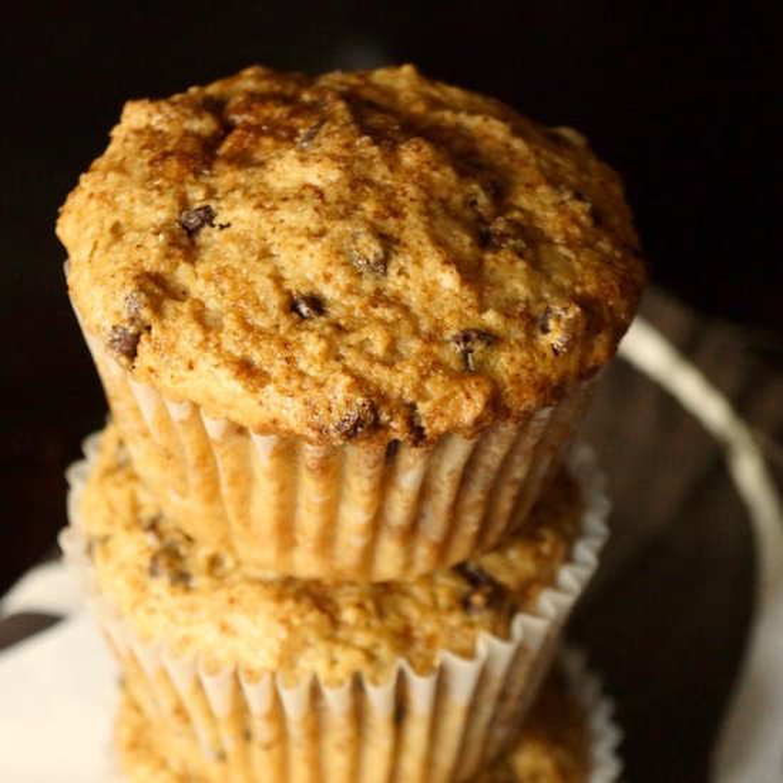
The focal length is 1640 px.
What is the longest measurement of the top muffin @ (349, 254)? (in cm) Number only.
7.3
